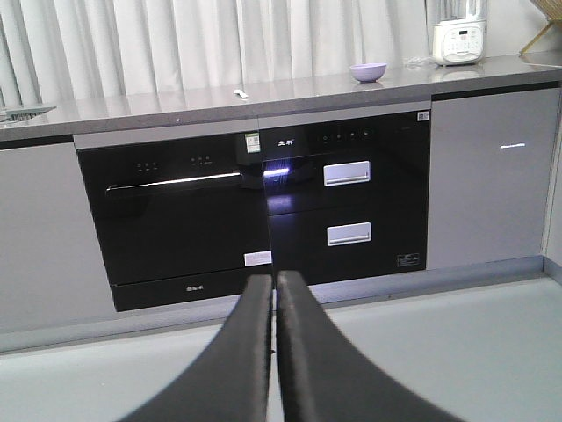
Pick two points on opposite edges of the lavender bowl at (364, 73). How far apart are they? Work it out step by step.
True size: about 11.5 cm
Endpoints: (351, 73), (384, 73)
Size in pixels = 384 - 351 = 33 px
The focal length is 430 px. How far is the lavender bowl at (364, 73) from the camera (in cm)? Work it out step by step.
Distance = focal length * true size / size in pixels = 430 * 11.5 / 33 = 149.8 cm
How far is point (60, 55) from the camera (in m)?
1.928
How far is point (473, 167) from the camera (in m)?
1.564
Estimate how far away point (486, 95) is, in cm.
147.2
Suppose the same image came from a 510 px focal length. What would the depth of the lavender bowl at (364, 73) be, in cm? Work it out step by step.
Distance = focal length * true size / size in pixels = 510 * 11.5 / 33 = 177.7 cm
